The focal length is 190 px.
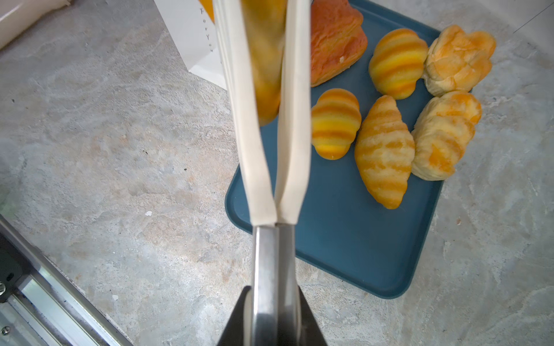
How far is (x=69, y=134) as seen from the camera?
0.288 metres

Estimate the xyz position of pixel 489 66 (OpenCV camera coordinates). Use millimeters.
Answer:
(295, -150, 259)

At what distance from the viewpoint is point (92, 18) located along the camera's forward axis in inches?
12.20

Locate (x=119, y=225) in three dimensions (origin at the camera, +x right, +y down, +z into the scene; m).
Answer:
(-0.206, 0.050, 0.273)

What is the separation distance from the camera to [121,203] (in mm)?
277

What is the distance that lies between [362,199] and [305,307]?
0.797 feet

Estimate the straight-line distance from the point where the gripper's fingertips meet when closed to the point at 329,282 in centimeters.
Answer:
20.7

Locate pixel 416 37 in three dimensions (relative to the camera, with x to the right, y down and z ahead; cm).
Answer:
(19.5, -18.2, 25.4)

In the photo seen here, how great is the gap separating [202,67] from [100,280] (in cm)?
31.5

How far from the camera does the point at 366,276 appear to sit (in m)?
0.265

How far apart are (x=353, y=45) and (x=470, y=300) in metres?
0.369

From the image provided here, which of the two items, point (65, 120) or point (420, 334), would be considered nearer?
point (420, 334)

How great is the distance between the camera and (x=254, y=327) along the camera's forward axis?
0.060m

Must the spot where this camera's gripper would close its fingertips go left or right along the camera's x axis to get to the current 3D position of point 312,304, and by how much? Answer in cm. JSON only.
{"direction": "right", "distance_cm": 6.3}

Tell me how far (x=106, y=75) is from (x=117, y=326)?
0.340m

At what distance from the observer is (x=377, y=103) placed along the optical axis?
0.265m

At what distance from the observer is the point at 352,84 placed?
296mm

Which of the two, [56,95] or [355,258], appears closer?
[355,258]

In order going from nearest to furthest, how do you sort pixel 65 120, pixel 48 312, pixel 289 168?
pixel 289 168
pixel 48 312
pixel 65 120

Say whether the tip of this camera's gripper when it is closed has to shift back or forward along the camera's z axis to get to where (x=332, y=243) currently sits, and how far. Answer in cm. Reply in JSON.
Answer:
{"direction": "forward", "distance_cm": 17.5}

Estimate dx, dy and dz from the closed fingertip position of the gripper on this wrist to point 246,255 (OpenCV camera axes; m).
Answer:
(-0.028, 0.038, 0.176)

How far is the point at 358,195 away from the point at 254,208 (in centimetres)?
25.5

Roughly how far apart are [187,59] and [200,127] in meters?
0.089

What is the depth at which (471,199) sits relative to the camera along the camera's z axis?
284 millimetres

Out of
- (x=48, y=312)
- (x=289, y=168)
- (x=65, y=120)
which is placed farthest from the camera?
(x=65, y=120)

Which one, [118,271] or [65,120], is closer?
[118,271]

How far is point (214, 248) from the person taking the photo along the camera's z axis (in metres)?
0.271
